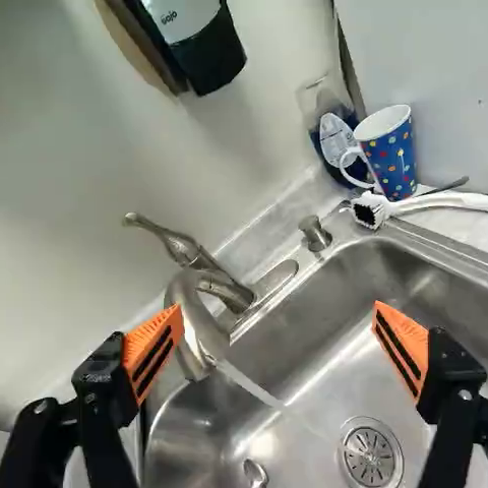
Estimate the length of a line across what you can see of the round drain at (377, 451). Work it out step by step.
True size ~ 10.4 cm
Edge pixels: (340, 451), (402, 451)
Size in the image = 402 - 340 = 62 px
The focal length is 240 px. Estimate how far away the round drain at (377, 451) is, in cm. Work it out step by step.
Depth = focal length * true size / size in the image = 240 * 10.4 / 62 = 40.3 cm
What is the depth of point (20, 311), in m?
0.409
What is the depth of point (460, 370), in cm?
10.9
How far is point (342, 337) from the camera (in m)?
0.527
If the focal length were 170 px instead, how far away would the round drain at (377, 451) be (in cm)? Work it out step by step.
Depth = focal length * true size / size in the image = 170 * 10.4 / 62 = 28.5 cm
